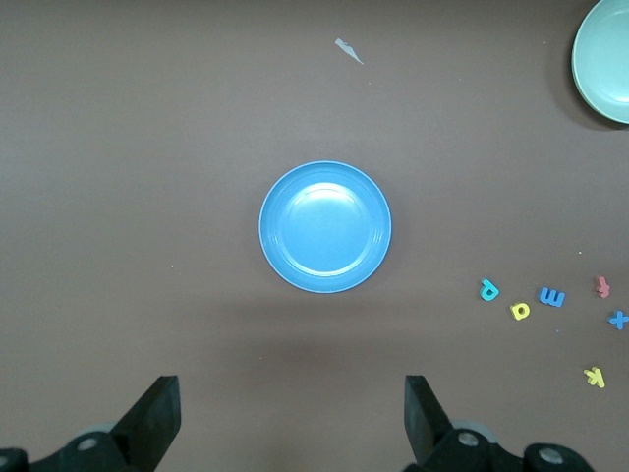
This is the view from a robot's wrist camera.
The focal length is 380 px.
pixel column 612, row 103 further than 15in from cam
yes
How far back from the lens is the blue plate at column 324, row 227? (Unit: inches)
Approximately 23.0in.
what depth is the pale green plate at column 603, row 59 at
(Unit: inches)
It's 22.0in away.
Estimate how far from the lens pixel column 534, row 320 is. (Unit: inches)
23.6in.
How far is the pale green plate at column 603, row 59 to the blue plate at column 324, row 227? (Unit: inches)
About 19.0in.
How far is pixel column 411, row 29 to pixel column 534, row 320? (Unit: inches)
They're about 19.2in apart.
